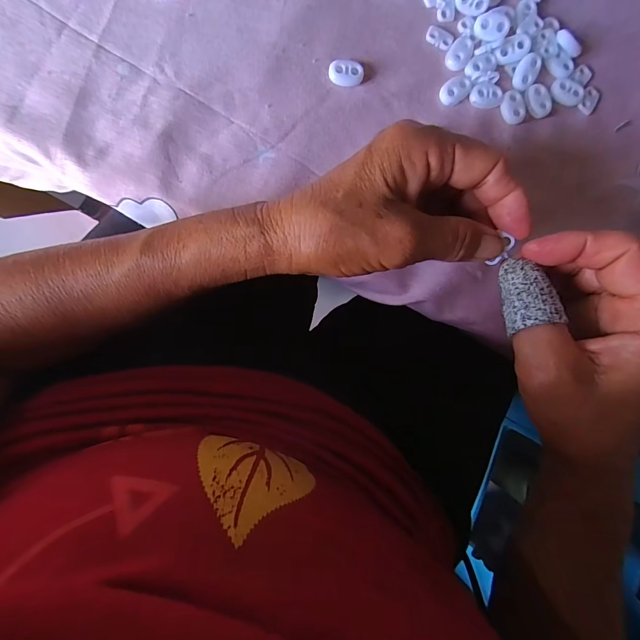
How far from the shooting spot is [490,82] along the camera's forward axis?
9.47 inches

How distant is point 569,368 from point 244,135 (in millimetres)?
222

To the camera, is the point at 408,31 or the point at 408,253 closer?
the point at 408,253

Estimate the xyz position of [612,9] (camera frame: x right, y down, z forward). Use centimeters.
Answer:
(20.8, -22.1, 25.7)

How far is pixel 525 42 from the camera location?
0.239 metres

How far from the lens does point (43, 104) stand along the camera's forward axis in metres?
0.209

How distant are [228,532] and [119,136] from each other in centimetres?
22.6

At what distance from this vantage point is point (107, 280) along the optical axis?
0.176 metres

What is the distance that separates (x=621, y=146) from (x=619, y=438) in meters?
0.208

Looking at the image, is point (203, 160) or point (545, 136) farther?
point (545, 136)

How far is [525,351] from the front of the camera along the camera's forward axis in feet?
0.600

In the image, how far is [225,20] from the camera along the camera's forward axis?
0.729 feet

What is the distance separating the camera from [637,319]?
0.168 m

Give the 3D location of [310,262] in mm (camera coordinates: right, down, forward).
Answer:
(-5, -28, 173)

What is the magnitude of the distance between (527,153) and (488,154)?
0.363 feet

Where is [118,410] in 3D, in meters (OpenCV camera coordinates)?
(-0.105, 0.047, 0.187)

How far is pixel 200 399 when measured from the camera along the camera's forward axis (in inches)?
7.89

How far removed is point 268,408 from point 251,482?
0.210ft

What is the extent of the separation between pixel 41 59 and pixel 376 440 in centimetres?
31.0

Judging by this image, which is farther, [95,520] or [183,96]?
[183,96]

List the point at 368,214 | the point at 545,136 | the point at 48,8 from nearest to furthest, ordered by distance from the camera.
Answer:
the point at 368,214 < the point at 48,8 < the point at 545,136

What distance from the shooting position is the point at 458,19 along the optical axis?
0.790 feet

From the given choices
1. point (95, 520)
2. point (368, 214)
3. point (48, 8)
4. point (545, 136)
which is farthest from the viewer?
point (545, 136)
